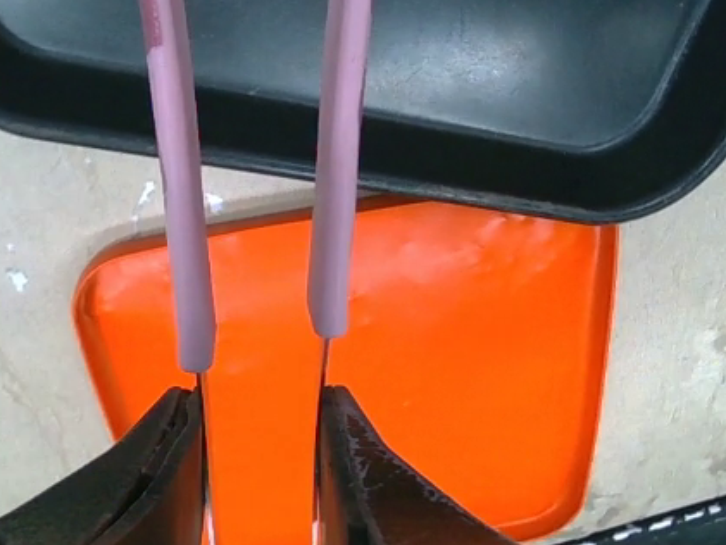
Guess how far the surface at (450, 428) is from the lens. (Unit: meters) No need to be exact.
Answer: Approx. 0.31 m.
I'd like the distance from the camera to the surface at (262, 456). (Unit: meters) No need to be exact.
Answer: Approx. 0.30 m.
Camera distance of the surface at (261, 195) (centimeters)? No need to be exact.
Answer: Approx. 24 cm.
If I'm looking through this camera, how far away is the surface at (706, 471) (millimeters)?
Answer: Approx. 360 mm.
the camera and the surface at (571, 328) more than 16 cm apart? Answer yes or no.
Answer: Yes.
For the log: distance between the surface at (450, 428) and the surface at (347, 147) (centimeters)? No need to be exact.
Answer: Approx. 21 cm.
